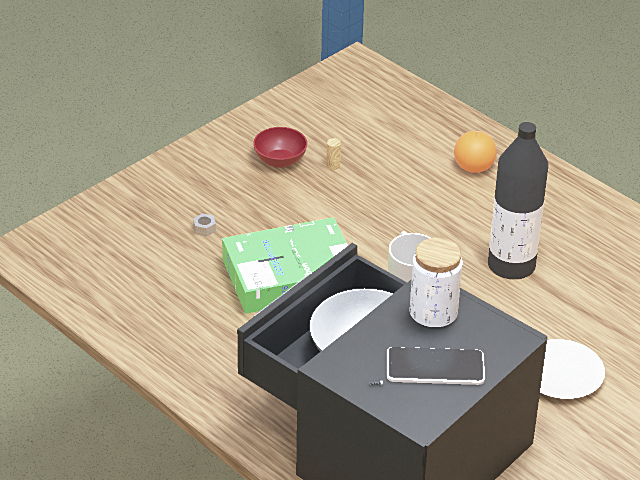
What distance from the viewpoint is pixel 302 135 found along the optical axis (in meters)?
3.52

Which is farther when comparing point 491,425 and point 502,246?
point 502,246

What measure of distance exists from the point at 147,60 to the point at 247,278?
223.1cm

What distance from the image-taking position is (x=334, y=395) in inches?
106.99

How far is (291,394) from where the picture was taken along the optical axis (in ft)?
9.28

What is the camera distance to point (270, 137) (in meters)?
3.55

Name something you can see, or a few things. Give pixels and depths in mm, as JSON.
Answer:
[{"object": "bottle", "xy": [518, 206], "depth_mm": 3165}, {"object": "box", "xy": [278, 259], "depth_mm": 3225}]

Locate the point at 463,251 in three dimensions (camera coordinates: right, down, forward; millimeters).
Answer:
(265, 21, 3332)

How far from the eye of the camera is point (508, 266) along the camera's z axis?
325.6cm

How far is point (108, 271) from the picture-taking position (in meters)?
3.27

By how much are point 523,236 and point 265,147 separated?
1.967 ft

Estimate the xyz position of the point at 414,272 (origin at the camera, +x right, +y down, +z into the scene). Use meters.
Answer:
(0.145, 0.050, 2.778)

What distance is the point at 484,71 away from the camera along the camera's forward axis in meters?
5.29

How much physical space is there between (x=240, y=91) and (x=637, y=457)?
2.49 m

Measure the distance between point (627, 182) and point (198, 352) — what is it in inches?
82.65

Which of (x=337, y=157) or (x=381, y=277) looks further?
(x=337, y=157)

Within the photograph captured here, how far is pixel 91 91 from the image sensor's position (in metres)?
5.18

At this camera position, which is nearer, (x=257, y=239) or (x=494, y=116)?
(x=257, y=239)
